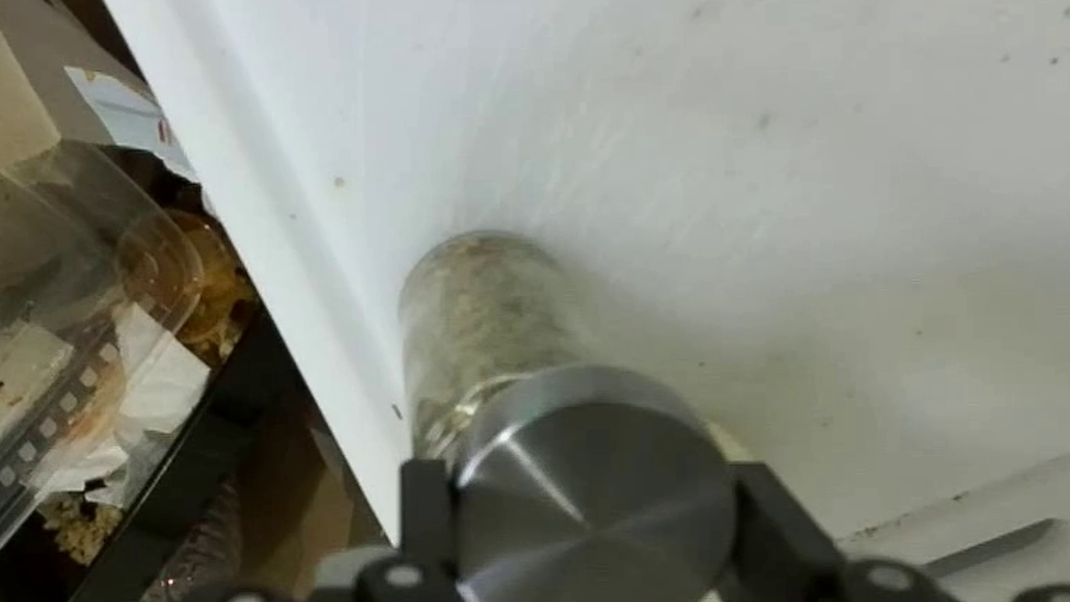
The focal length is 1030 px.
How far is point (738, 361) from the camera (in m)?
0.266
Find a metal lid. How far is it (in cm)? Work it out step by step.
Location: (592, 476)
Endpoints: (457, 506), (734, 506)
Size in pixels = 734 − 457 = 277 px
True size ≈ 4.0 cm
Distance from the camera = focal length × true size / size in pixels = 1030 × 4.0 / 277 = 14.9 cm
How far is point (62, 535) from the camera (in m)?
0.517
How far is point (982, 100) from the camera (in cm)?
23.7
